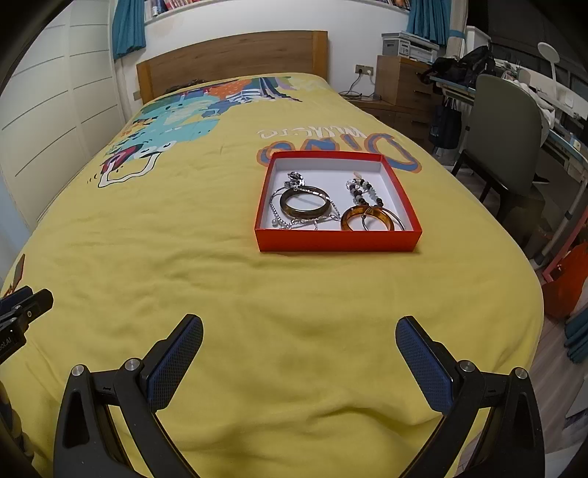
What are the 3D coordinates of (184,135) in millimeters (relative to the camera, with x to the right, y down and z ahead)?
(-378, -384, 610)

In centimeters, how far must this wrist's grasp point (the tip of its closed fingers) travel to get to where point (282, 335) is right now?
8.3

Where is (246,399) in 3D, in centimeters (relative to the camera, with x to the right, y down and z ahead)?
(-4.3, 12.3, 15.6)

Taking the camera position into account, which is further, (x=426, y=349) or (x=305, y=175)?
(x=305, y=175)

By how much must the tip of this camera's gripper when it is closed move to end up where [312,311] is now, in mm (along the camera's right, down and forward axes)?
(12, 22, 88)

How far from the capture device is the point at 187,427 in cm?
13.3

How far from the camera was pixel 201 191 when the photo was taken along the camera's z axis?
0.365 metres

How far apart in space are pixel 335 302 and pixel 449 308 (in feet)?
0.441

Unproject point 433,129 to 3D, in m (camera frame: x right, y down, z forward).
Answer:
(1.016, -0.915, 1.311)

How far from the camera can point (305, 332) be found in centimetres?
20.1

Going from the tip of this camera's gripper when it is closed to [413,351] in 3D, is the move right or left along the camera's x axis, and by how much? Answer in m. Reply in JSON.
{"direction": "right", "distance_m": 0.049}

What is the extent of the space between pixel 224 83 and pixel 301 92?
1.866ft

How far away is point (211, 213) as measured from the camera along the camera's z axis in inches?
12.67

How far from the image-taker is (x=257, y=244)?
11.08 inches

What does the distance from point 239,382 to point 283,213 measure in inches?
8.99

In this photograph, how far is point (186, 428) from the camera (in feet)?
0.433

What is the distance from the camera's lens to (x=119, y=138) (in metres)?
0.802

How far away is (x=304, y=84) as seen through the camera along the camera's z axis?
3.667 ft

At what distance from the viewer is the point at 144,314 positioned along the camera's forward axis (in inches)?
8.39

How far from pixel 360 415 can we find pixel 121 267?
34.9cm

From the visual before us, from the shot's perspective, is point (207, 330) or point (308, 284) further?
point (308, 284)

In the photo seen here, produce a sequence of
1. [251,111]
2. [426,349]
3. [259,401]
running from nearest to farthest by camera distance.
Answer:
[426,349]
[259,401]
[251,111]

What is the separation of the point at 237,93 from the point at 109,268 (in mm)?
1273

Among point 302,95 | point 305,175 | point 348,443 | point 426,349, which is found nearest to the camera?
point 426,349

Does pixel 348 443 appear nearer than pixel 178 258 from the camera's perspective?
Yes

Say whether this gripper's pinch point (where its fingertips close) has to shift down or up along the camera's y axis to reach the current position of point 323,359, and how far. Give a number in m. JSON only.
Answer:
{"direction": "down", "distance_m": 0.058}

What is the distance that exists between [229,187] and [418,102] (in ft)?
5.808
